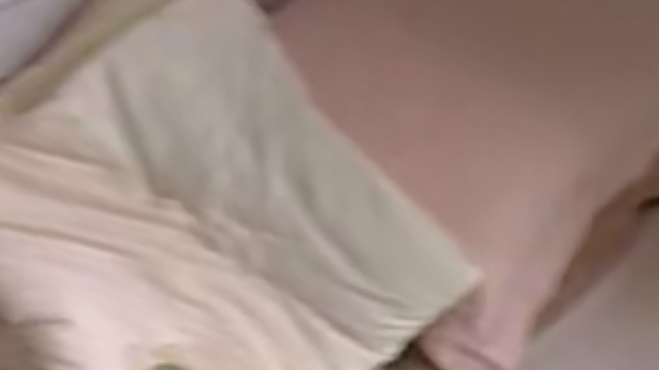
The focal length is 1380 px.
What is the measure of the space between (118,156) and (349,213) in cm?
23.4

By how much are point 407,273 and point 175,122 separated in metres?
0.269

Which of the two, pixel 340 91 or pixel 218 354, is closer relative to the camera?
pixel 218 354

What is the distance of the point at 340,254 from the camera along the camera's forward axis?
1.311 m

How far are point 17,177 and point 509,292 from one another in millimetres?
493

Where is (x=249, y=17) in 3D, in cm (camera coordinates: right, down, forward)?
(-8.1, -16.8, 138.5)

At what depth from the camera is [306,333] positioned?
4.278ft

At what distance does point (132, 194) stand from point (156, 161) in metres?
0.040

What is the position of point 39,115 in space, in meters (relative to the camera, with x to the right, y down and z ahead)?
(-0.282, -0.067, 1.335)

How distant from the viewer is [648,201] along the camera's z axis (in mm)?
1565

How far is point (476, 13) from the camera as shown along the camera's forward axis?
1670mm

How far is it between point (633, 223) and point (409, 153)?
0.279m

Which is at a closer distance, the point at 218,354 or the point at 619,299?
the point at 218,354

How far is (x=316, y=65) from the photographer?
1531 mm

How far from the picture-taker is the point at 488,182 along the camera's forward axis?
145.6 cm

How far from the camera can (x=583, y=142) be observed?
5.047 feet

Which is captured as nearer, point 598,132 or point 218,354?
point 218,354

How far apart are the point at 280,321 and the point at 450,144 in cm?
30.6

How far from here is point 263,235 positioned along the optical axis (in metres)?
1.314

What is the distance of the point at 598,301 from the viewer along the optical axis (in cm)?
142.9

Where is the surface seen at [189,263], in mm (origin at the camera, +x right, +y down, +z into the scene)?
(-134, 75, 1324)
